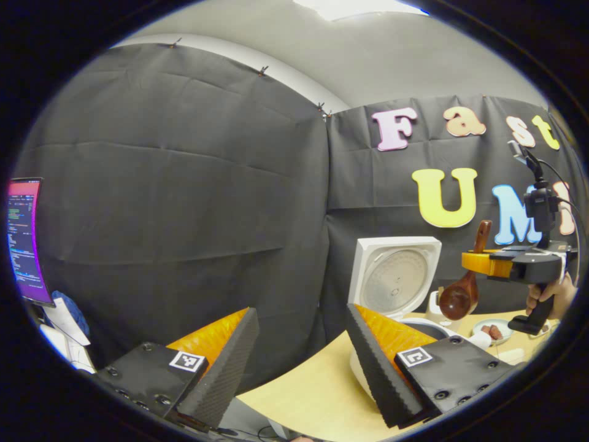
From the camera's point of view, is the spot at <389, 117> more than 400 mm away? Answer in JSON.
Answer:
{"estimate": true}
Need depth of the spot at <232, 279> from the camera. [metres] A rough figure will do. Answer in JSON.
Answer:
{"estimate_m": 0.73}
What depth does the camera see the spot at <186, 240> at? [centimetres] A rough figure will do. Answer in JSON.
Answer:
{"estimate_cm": 60}
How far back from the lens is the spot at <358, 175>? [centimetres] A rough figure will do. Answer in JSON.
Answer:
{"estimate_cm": 111}
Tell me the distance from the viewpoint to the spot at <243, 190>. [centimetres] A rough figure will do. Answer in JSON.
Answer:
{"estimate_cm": 78}
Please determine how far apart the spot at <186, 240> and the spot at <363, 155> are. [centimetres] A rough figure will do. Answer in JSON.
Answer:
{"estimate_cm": 108}
